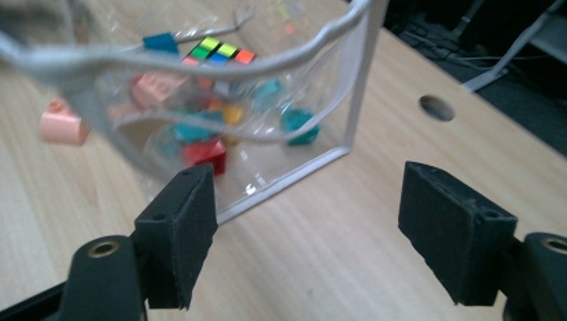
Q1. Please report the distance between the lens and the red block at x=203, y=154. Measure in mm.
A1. 249 millimetres

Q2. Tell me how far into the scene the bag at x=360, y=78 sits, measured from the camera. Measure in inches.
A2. 9.8 inches

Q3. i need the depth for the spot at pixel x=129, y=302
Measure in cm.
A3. 4.7 centimetres

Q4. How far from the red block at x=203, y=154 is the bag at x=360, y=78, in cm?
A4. 14.5 centimetres

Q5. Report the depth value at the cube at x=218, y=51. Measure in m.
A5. 0.288 metres

